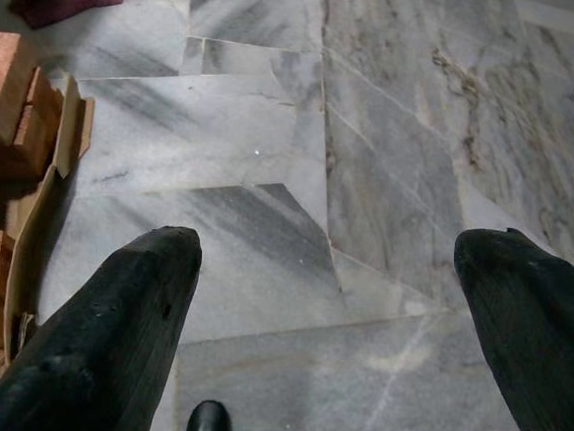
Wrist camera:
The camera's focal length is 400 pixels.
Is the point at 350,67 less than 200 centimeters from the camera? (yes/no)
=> yes
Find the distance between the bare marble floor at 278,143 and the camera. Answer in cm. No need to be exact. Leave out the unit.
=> 91
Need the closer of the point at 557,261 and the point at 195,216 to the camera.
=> point at 557,261
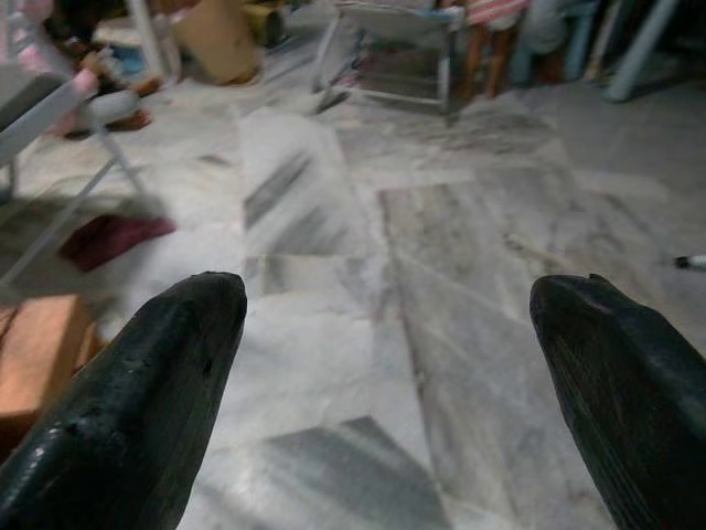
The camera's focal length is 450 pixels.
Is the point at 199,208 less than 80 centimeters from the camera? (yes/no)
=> no
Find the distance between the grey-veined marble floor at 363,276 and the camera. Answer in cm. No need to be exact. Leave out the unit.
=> 105
